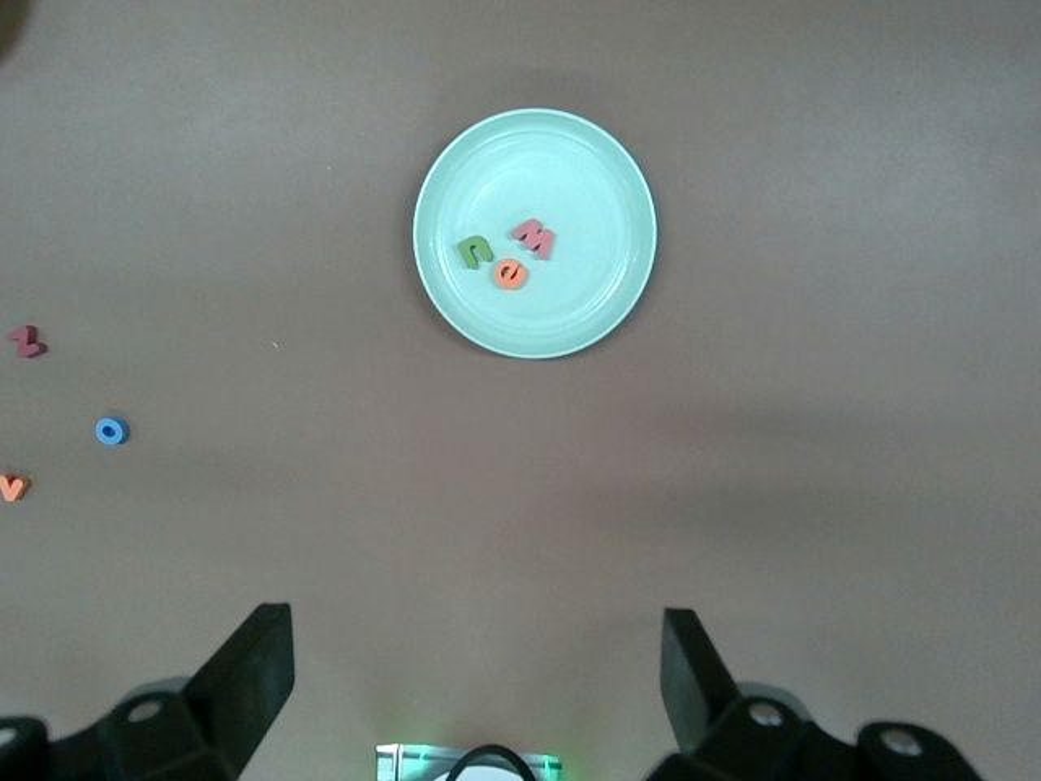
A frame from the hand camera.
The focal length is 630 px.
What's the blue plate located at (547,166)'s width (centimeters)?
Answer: Approximately 19.7cm
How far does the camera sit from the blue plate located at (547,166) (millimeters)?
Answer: Approximately 519mm
